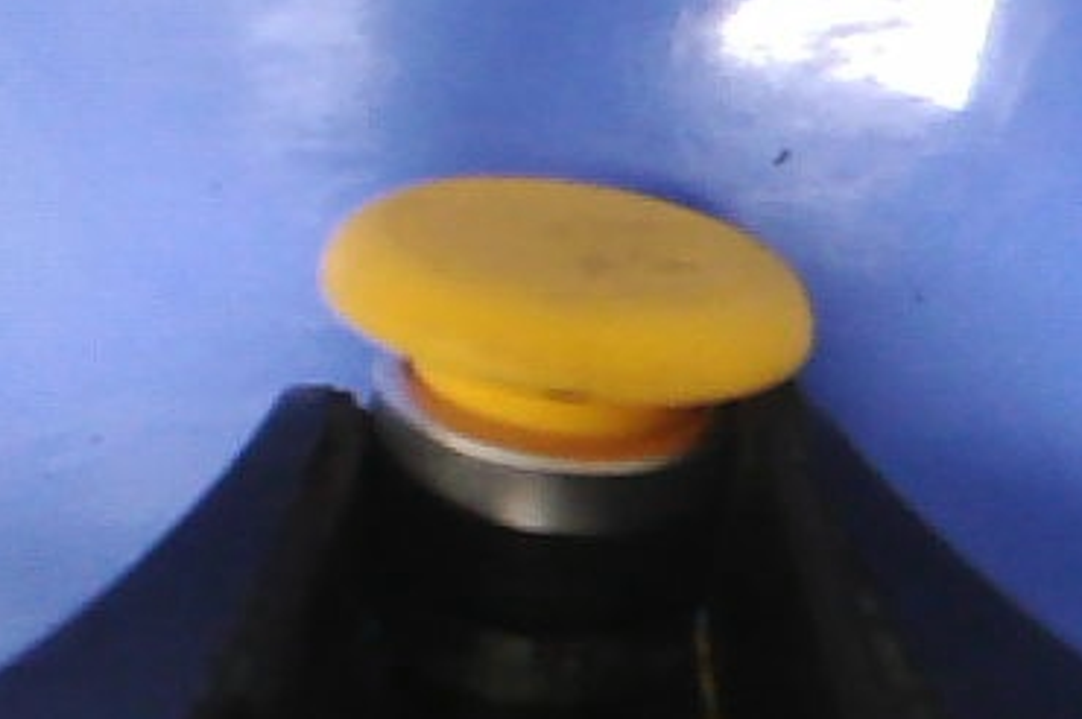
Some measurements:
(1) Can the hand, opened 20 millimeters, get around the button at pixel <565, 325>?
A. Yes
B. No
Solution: B.
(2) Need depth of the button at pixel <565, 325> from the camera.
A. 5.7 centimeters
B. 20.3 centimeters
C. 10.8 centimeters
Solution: C.
